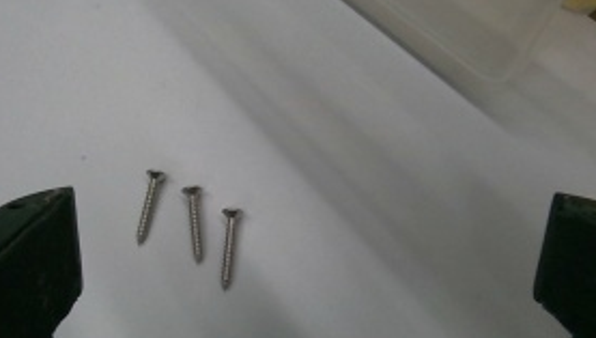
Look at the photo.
Pick the farther one: the point at (192, 276) or the point at (119, 9).
A) the point at (119, 9)
B) the point at (192, 276)
-> A
What depth would a depth sensor at the camera report for the point at (117, 145)?
A) 0.16m
B) 0.29m
-> A
Which is at less depth: the point at (437, 194) or the point at (192, 31)?
A) the point at (437, 194)
B) the point at (192, 31)
-> A
Tell me how far it is between the point at (437, 194) and the point at (117, 145).
A) 0.11m
B) 0.41m
C) 0.21m
D) 0.78m
-> A
For this image, determine the depth of the point at (325, 188).
A) 0.16m
B) 0.07m
-> A
I'd like the distance from the camera to the point at (9, 175).
A) 0.16m
B) 0.09m
-> A
